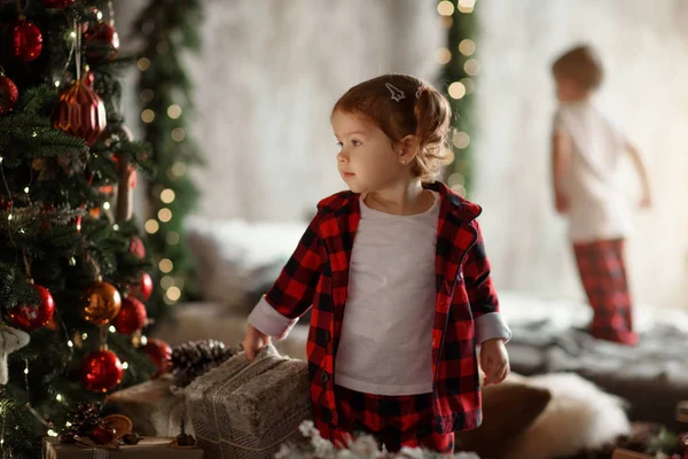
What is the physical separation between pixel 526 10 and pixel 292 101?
1776mm

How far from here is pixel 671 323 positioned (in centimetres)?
389

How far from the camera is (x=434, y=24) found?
18.4 feet

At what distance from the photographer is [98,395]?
86.4 inches

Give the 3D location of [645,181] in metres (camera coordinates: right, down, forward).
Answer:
(1.50, -0.24, 3.88)

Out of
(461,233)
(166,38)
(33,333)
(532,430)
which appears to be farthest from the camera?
(166,38)

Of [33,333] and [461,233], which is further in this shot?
[33,333]

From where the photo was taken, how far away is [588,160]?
372 cm

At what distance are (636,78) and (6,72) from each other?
4.24m

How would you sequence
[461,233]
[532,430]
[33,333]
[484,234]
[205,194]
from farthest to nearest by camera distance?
[484,234] > [205,194] > [532,430] > [33,333] > [461,233]

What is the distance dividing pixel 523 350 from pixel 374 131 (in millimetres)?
1976

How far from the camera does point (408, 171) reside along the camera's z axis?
1783 mm

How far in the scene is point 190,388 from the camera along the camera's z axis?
179 centimetres

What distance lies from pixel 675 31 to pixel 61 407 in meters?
4.48

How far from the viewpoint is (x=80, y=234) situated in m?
2.02

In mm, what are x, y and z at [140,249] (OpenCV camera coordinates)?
(-604, 60, 2303)

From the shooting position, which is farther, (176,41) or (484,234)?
(484,234)

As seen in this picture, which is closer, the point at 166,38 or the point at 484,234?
the point at 166,38

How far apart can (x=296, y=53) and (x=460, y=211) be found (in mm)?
3513

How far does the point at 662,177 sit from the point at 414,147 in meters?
3.91

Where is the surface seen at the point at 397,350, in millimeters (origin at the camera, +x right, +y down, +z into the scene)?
(121, 273, 1755)

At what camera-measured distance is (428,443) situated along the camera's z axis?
69.6 inches

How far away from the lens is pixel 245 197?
4930mm
